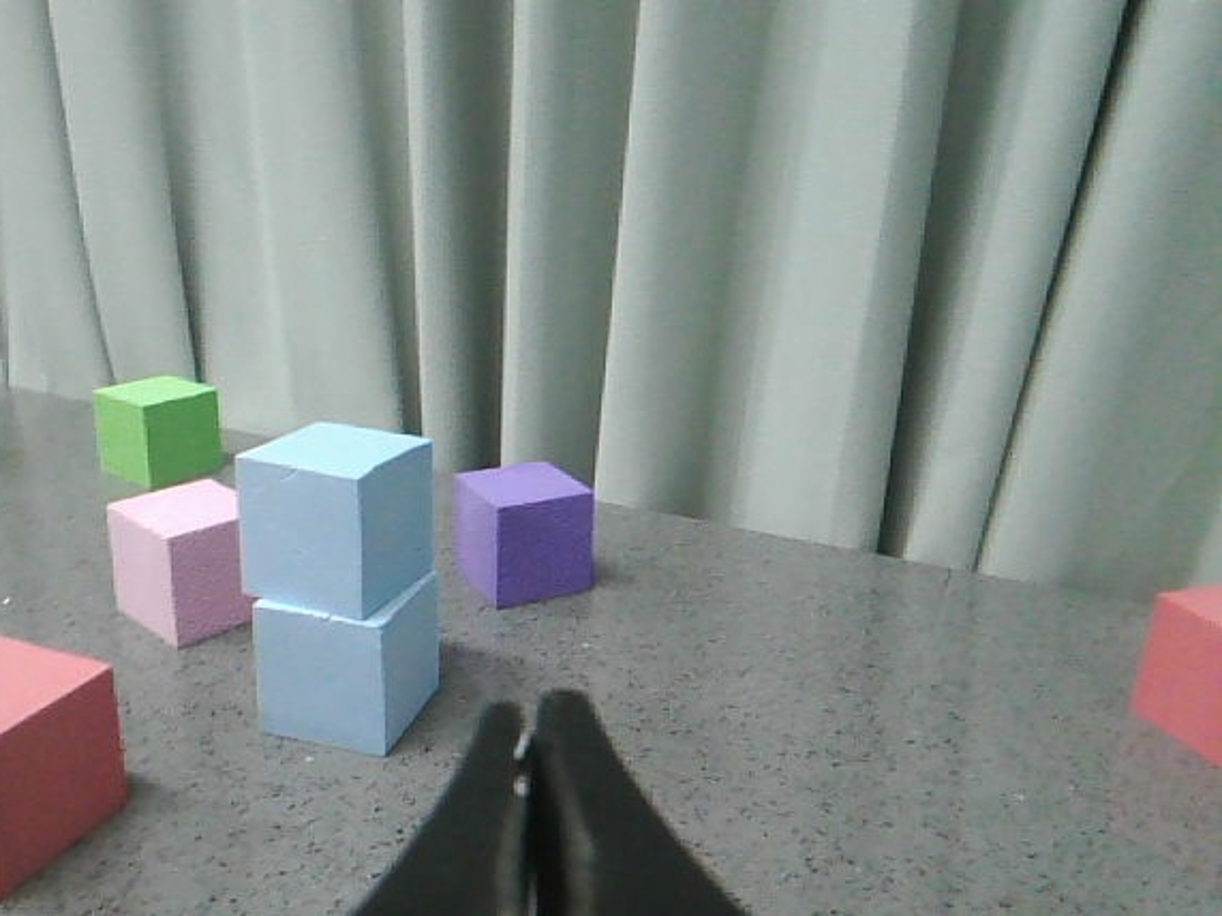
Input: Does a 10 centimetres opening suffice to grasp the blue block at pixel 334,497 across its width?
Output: yes
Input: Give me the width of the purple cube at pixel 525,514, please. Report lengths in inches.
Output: Just about 3.1 inches.
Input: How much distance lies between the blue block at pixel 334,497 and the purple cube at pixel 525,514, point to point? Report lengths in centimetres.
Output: approx 16.8 centimetres
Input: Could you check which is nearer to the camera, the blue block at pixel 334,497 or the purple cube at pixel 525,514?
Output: I'd say the blue block.
